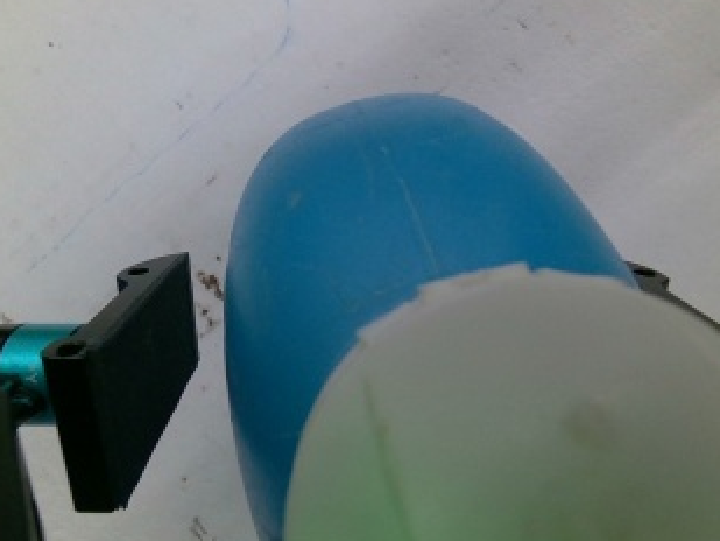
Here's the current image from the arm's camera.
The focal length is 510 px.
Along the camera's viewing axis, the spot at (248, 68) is 0.234 metres out.
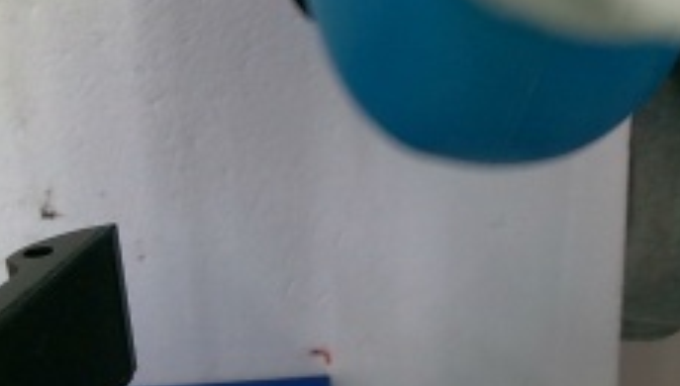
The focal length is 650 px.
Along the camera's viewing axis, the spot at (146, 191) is 0.283 metres out.
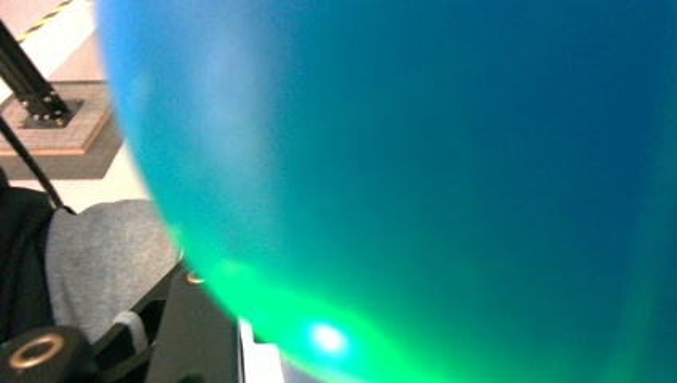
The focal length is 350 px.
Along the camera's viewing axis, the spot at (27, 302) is 0.257 metres out.
